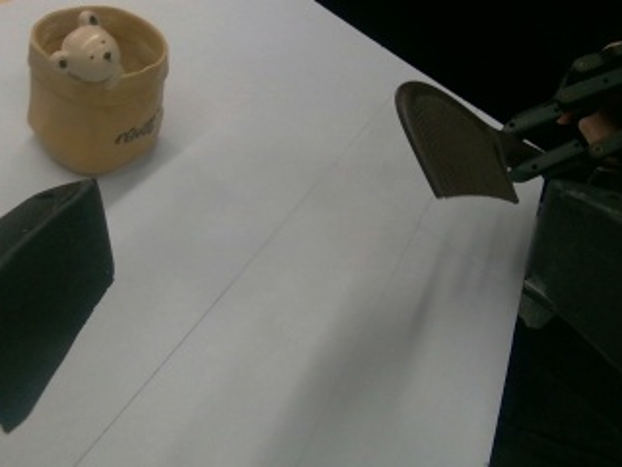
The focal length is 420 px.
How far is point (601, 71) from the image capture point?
0.872ft

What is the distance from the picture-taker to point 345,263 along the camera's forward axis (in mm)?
321

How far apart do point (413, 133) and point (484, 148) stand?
0.07 m

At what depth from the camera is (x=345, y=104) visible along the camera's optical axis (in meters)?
0.44

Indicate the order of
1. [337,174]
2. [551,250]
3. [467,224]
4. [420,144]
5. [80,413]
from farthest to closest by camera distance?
[467,224]
[337,174]
[80,413]
[420,144]
[551,250]

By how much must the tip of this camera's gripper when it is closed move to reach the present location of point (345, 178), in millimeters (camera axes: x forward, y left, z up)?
(267, -30, 44)

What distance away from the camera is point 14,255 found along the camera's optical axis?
0.06 m

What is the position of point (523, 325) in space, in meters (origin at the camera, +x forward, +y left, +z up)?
(0.358, -0.178, -0.077)

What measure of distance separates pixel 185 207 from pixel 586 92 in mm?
267

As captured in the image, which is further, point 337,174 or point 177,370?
point 337,174

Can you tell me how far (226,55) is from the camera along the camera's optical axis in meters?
0.41

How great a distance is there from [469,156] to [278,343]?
0.16 metres

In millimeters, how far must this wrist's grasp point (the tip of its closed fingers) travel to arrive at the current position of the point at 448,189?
63

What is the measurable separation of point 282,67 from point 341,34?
0.429ft

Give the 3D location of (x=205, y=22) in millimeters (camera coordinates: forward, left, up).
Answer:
(429, 109, 218)

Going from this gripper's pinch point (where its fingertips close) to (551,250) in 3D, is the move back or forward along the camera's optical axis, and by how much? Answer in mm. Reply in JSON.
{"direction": "back", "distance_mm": 23}

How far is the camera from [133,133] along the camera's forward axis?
0.27m

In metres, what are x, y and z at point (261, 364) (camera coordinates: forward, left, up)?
(0.253, 0.030, -0.079)

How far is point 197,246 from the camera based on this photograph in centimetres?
28.1

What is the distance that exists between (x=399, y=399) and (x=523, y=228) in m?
0.25

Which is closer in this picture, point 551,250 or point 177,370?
point 551,250

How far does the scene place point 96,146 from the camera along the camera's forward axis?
0.26 metres

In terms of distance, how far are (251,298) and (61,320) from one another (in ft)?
0.68

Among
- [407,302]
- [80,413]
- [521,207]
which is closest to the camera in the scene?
[80,413]

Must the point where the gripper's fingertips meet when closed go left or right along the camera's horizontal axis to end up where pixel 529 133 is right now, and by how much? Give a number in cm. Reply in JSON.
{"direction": "right", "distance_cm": 13.4}

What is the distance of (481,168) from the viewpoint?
18.8cm
